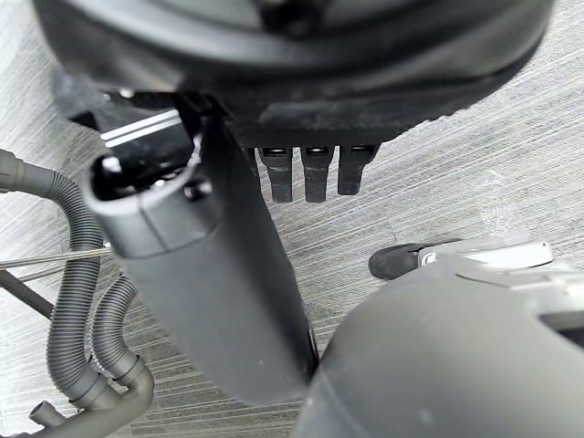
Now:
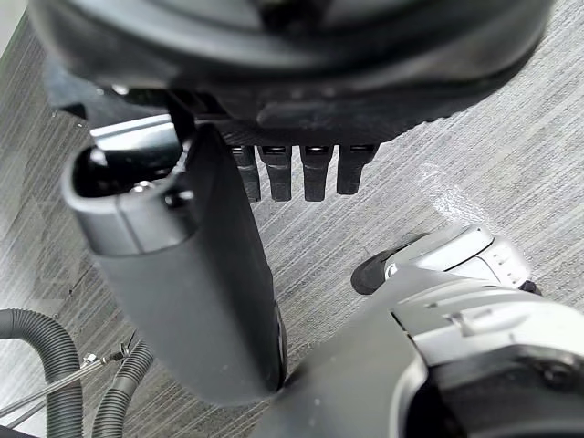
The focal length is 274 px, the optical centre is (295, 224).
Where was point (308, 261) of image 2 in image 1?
[333, 229]
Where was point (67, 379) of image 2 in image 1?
[87, 254]
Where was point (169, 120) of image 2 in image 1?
moved
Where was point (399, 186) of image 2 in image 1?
[453, 185]
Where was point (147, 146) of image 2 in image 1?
moved
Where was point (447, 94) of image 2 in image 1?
on the gripper
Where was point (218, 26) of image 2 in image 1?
on the gripper
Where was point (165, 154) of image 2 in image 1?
on the gripper
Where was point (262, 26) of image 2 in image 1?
on the gripper
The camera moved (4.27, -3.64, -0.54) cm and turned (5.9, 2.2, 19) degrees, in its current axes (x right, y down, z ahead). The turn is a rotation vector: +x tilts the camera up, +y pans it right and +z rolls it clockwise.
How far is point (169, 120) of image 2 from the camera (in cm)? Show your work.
Match in image 1: it moved, so can't triangulate
Depth: about 5.3 cm
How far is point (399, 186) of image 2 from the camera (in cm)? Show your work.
Match in image 1: (453, 185)
Lens distortion: small
With the camera's turn undone = (453, 185) rotated by (-5.9, -2.2, -19) degrees = (421, 168)
Shift in x = 421 - 399 = 22 px
Pixels from centre = 421 - 295 = 126 px
Depth = (focal length * move right - pixels from centre * move ahead) / shift = (274 * 4.27 - 126 * (-0.54)) / 22 = (1169.98 - (-68.04)) / 22 = 1238.02 / 22 = 56.3 cm
